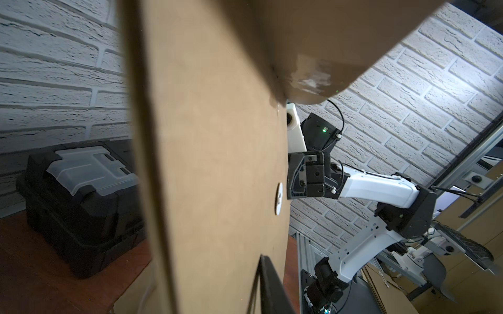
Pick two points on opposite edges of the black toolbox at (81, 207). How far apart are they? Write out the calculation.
Real size: about 23.7 cm
Endpoints: (68, 144), (95, 272)
Size in pixels = sqrt((95 - 68)^2 + (272 - 144)^2) = 131 px
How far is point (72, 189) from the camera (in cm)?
28.7
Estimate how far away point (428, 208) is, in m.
0.40
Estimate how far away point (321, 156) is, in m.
0.31
